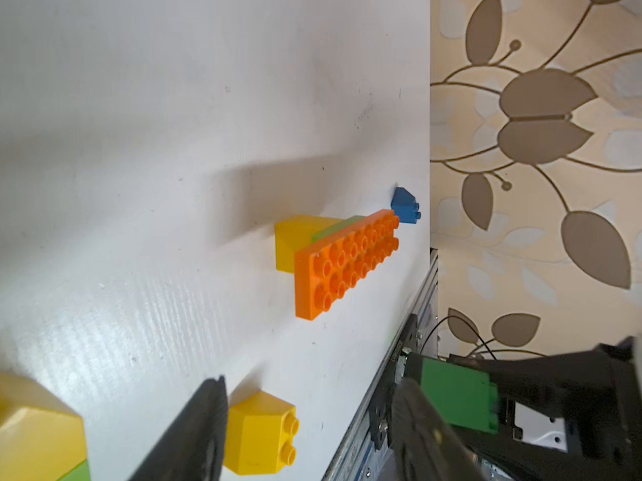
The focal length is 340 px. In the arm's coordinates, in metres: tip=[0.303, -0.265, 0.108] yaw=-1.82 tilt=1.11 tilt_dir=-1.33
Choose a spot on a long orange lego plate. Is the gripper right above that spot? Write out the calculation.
Long orange lego plate: pixel (334, 262)
Where the gripper would land: (118, 332)
Offset right in the image ~ 0.076 m
Offset up in the image ~ 0.020 m
Image right, in the arm's axes = (cos(yaw), sin(yaw)) = (cos(-1.82), sin(-1.82)) = (-0.247, -0.969)
Image up, in the arm's axes = (-sin(yaw), cos(yaw)) = (0.969, -0.247)
Move = offset right * image right + offset up * image up = 0.076 * (-0.247, -0.969) + 0.020 * (0.969, -0.247) = (0.001, -0.079) m
New position = tip + move = (0.303, -0.265) + (0.001, -0.079) = (0.304, -0.344) m
Distance to move = sqrt(0.001**2 + (-0.079)**2) = 0.079 m
Lined up (within 0.02 m)? 0.079 >= 0.02, so no
